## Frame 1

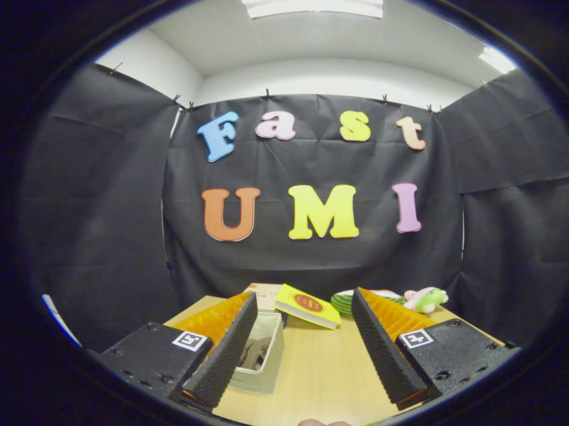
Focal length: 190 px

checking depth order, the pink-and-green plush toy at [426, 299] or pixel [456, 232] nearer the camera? the pink-and-green plush toy at [426, 299]
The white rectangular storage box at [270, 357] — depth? around 30.8 centimeters
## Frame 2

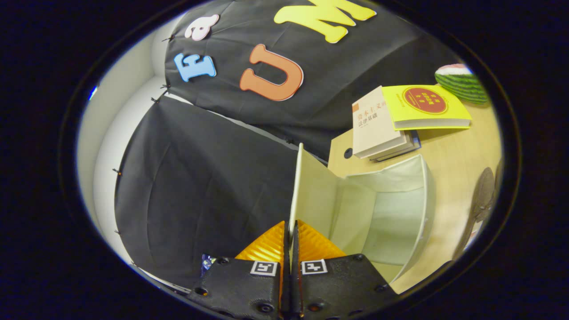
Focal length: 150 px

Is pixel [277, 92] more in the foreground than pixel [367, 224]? no
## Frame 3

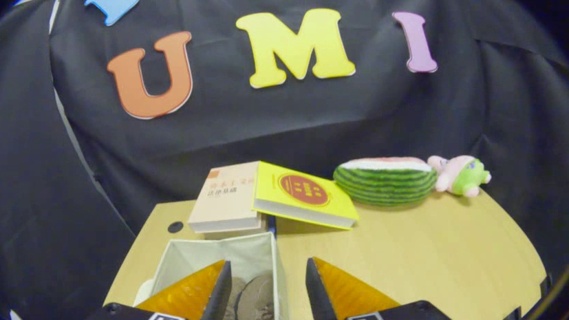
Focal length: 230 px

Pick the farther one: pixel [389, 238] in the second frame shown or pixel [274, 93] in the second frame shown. pixel [274, 93] in the second frame shown
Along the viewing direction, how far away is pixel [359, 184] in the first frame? around 101.1 centimeters
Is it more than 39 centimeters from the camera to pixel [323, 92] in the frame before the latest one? yes
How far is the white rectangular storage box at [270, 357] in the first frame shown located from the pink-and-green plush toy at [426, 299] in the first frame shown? around 61.6 centimeters
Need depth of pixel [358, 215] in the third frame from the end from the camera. around 98.0 centimeters
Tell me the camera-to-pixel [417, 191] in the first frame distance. around 93.7 centimeters
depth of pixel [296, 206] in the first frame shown around 101.1 centimeters
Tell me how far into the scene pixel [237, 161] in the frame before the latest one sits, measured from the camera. around 85.3 centimeters
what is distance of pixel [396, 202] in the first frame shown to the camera around 95.0 centimeters
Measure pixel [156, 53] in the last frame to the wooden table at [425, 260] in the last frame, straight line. around 102.3 centimeters
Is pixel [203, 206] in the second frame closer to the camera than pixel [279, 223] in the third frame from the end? yes
